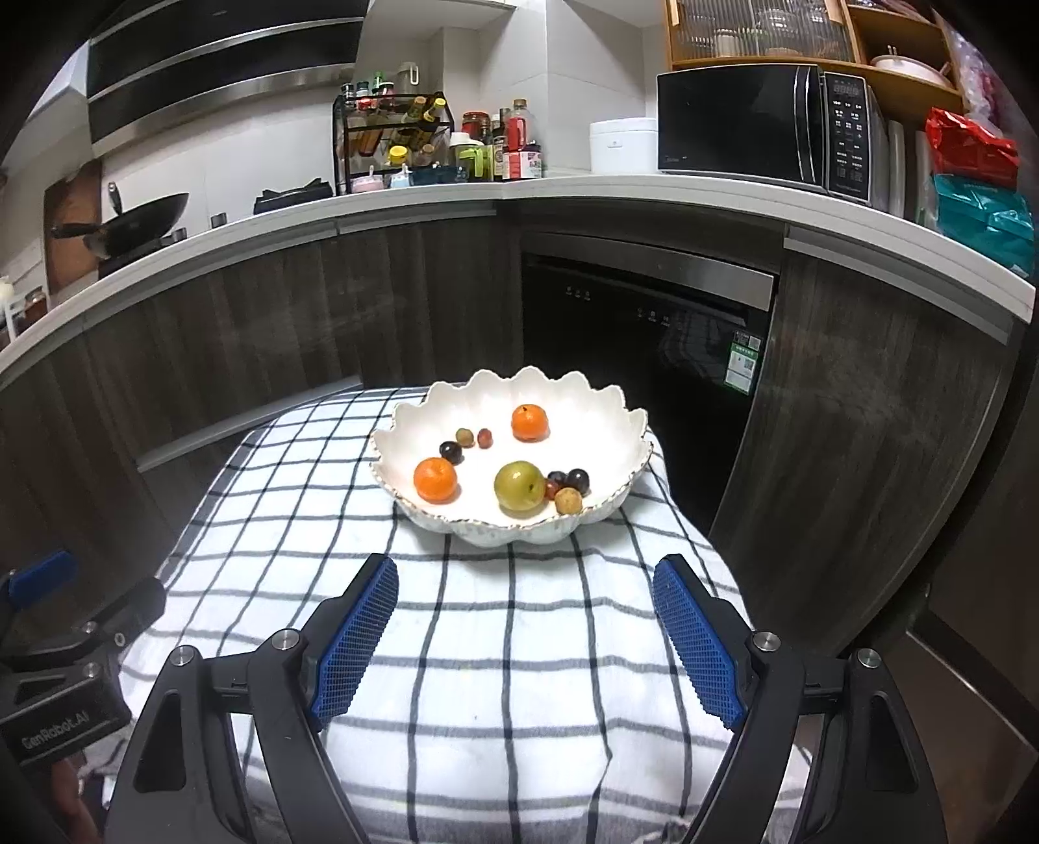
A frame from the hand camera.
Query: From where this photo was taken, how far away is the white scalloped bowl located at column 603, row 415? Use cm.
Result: around 45.9 centimetres
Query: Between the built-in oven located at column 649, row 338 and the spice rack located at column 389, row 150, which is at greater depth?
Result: the spice rack
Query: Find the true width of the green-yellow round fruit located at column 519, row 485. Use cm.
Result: around 4.7 centimetres
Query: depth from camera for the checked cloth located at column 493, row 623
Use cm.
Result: around 28.7 centimetres
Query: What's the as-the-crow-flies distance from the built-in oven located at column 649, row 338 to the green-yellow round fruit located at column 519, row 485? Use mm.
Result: around 409 millimetres
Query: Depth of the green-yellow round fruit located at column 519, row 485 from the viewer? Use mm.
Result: around 361 millimetres
